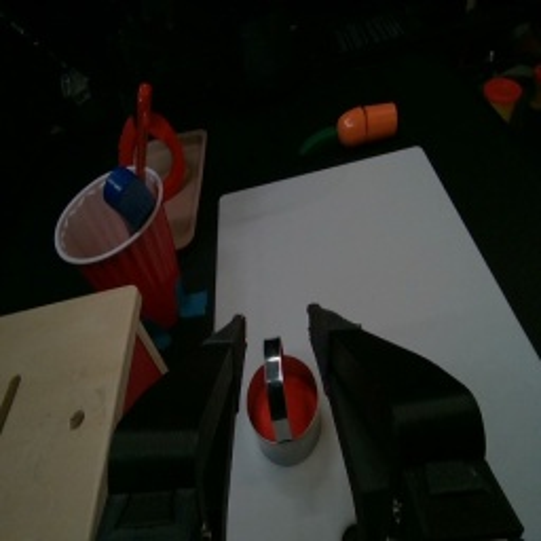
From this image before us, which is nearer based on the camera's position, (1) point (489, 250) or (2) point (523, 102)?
(1) point (489, 250)

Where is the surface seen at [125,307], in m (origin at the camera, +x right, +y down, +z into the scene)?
(-0.103, 0.018, 0.233)

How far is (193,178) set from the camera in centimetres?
49.4

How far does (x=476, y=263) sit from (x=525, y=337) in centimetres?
6.9

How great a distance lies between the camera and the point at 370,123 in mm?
436

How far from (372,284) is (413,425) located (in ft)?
0.923

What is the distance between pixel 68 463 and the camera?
179 mm

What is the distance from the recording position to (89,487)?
0.559 ft

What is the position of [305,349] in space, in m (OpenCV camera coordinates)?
(0.033, 0.055, 0.319)

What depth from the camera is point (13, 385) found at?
0.217 metres

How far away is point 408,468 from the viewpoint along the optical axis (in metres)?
0.071

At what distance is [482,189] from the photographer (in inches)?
15.07

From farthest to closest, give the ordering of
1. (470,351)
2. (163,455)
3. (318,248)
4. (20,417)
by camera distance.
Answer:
(318,248)
(470,351)
(20,417)
(163,455)

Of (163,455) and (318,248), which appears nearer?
(163,455)

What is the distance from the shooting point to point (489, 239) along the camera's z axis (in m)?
0.345

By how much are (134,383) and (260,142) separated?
0.358 m

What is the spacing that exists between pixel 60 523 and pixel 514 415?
1.016 ft

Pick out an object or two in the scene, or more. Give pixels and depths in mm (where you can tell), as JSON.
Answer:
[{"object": "white mat", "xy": [402, 275], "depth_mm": 340}, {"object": "small round metal cutter", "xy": [286, 408]}, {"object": "tan wooden block", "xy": [60, 392], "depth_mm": 205}, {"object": "red cup", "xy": [119, 222]}]
